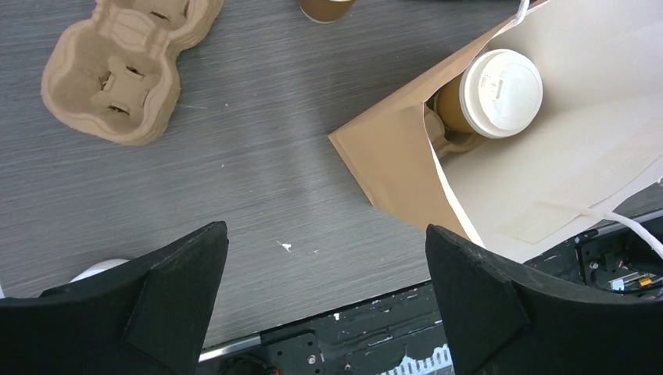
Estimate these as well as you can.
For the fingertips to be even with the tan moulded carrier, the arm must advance 235 mm.
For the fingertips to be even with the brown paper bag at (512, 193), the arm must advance 91 mm.
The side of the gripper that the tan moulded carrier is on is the left.
